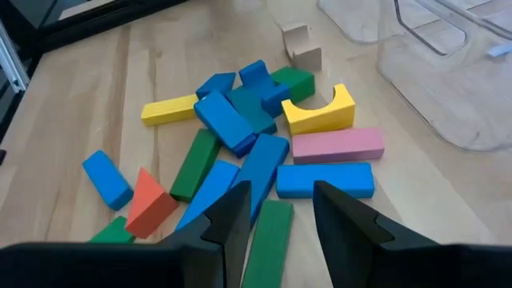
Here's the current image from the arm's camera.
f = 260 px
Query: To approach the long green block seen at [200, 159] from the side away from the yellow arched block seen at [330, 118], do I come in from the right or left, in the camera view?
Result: left
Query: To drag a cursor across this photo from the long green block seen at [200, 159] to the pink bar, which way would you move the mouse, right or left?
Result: right
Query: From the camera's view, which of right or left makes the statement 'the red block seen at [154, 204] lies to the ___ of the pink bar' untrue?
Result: right
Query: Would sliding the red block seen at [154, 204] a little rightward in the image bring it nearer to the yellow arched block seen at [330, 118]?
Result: yes
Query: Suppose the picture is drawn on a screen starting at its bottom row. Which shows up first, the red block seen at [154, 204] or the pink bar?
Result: the red block
